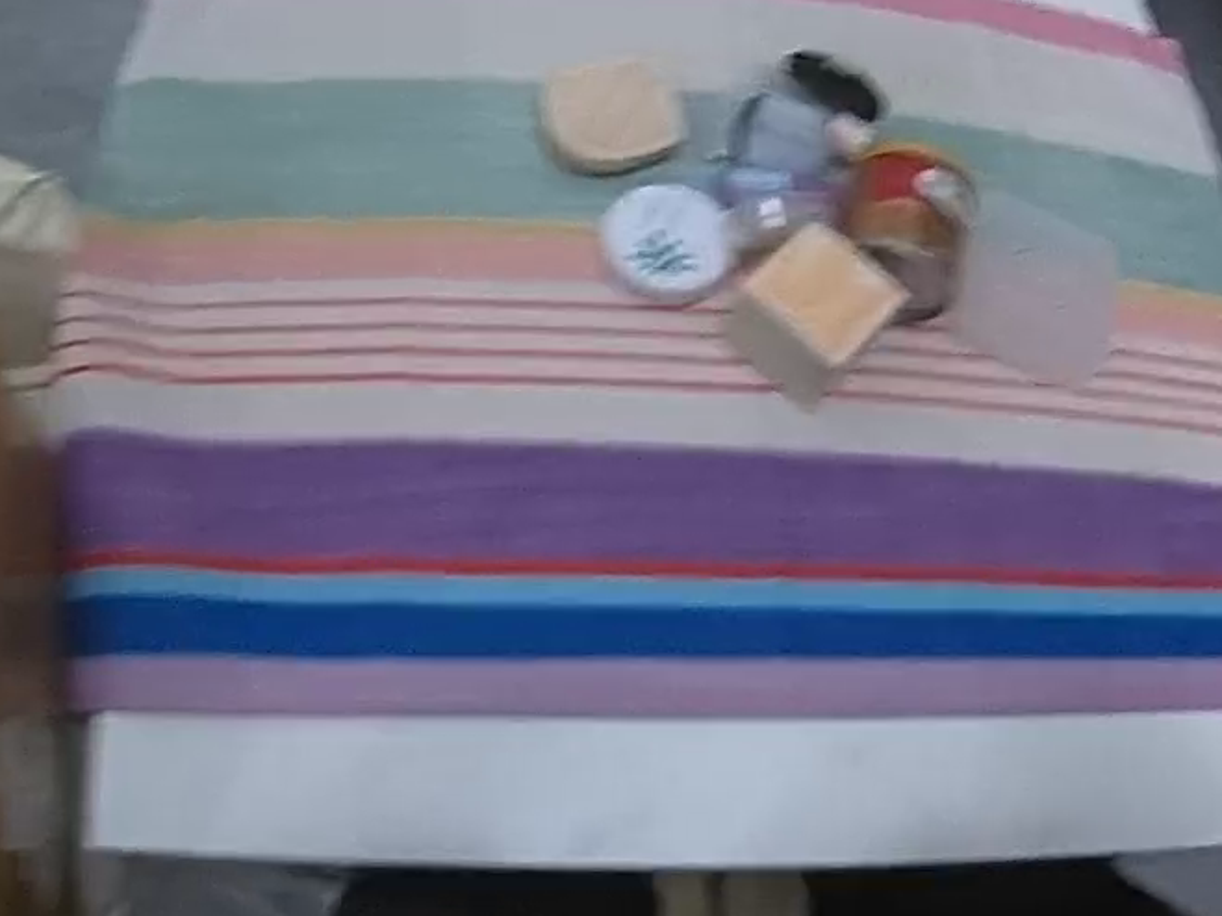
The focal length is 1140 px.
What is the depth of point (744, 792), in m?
0.427
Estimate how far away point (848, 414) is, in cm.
47.2
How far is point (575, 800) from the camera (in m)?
0.420
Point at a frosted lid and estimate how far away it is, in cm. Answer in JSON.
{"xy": [1039, 282], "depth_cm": 49.8}
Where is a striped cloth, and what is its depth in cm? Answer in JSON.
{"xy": [674, 510], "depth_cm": 45.3}
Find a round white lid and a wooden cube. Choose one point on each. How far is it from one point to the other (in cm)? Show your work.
Round white lid: at (666, 240), depth ≈ 46.9 cm
Wooden cube: at (813, 305), depth ≈ 43.4 cm
Difference in the image plane ≈ 6.7 cm
Depth difference = 46.9 - 43.4 = 3.5 cm
Straight-line distance = sqrt(difference in the image plane^2 + depth difference^2) = sqrt(6.7^2 + 3.5^2) = 7.6 cm
